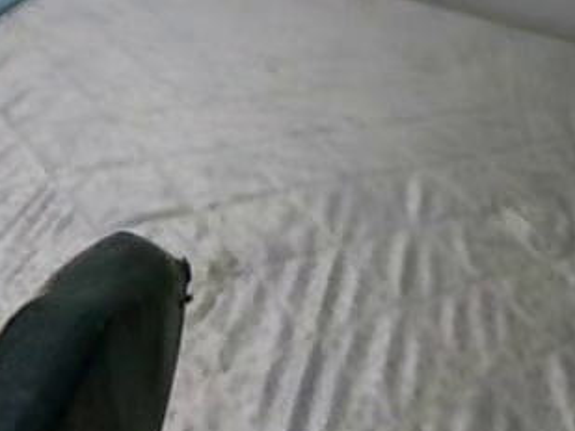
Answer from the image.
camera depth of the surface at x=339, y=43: 107 cm
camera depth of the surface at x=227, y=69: 95 cm
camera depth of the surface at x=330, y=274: 66 cm
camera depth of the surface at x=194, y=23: 104 cm
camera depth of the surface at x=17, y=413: 6 cm
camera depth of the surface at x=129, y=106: 84 cm
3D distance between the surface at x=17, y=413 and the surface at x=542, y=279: 69 cm
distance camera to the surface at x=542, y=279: 70 cm
